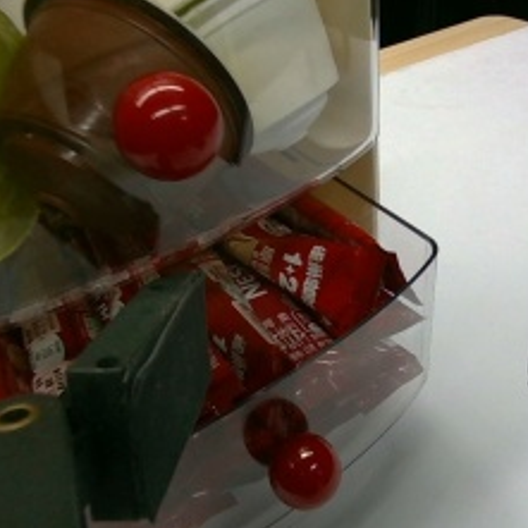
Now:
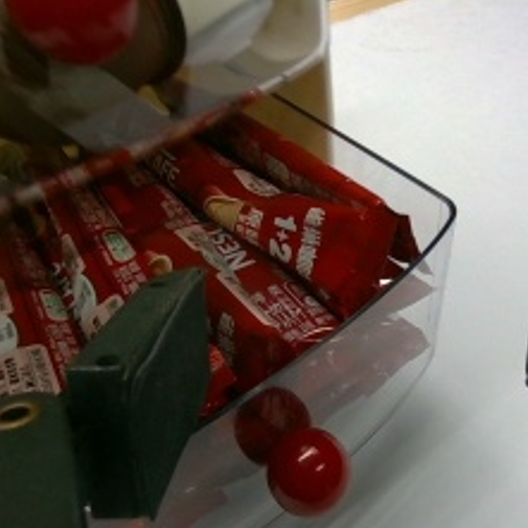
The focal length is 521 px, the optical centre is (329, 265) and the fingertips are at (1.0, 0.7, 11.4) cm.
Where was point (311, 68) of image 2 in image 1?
[363, 155]
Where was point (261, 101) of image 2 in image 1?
[317, 187]
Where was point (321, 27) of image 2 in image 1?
[372, 118]
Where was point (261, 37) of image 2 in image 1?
[316, 126]
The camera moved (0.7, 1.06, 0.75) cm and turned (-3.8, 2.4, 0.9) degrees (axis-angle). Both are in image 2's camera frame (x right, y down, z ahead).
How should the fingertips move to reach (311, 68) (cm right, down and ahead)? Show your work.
Match in image 1: (363, 155)
Lens distortion: small
Without the rotation = (363, 155) rotated by (3.8, -2.4, -0.9) degrees = (339, 118)
Disparity in y = 118 − 68 = 50 px
Pixels from centre = 118 − 265 = -147 px
Depth = (focal length × move down − pixels from centre × move ahead) ÷ disparity = (521 × 1.06 − (-147) × 0.75) ÷ 50 = (552.26 − (-110.25)) ÷ 50 = 662.51 ÷ 50 = 13.3 cm
Right of the camera = (x − centre x) × depth ÷ focal length = (311 − 329) × 13.3 ÷ 521 = -0.5 cm
Down from the camera = (y − centre y) × depth ÷ focal length = (68 − 265) × 13.3 ÷ 521 = -5.0 cm
From the fingertips = (right, down, depth) − fingertips = (-0.5, -5.0, 13.3) − (1.0, 0.7, 11.4) = (-1.5, -5.7, 1.9) cm
Between the fingers? no
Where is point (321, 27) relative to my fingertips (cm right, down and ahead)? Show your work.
Match in image 1: (372, 118)
Lens distortion: small
Without the rotation = (372, 118) rotated by (3.8, -2.4, -0.9) degrees = (348, 80)
Disparity in y = 80 − 27 = 53 px
Pixels from centre = 80 − 265 = -185 px
Depth = (focal length × move down − pixels from centre × move ahead) ÷ disparity = (521 × 1.06 − (-185) × 0.75) ÷ 53 = (552.26 − (-138.75)) ÷ 53 = 691.01 ÷ 53 = 13.0 cm
Right of the camera = (x − centre x) × depth ÷ focal length = (321 − 329) × 13.0 ÷ 521 = -0.2 cm
Down from the camera = (y − centre y) × depth ÷ focal length = (27 − 265) × 13.0 ÷ 521 = -5.9 cm
From the fingertips = (right, down, depth) − fingertips = (-0.2, -5.9, 13.0) − (1.0, 0.7, 11.4) = (-1.2, -6.6, 1.6) cm
Between the fingers? no
